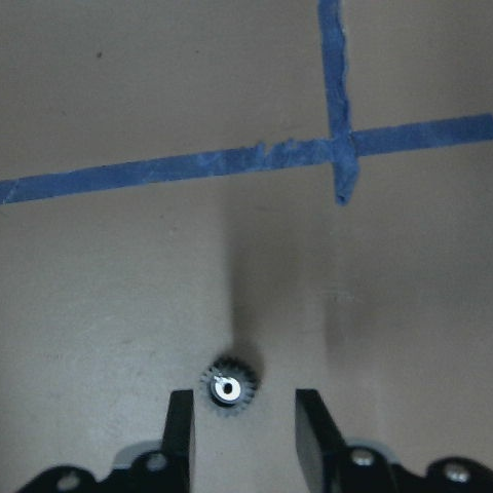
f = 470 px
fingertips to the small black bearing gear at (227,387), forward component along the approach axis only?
3.3 centimeters more.
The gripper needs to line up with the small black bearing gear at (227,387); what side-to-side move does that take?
About 0.5 centimeters to the left, I think.
